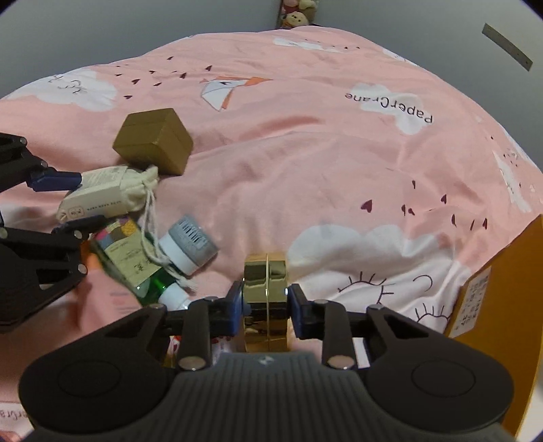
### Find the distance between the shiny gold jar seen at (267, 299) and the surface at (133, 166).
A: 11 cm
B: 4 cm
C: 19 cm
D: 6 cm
C

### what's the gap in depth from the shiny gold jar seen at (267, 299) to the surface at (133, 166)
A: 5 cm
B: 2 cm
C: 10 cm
C

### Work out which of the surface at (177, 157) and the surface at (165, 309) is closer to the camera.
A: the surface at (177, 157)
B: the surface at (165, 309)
B

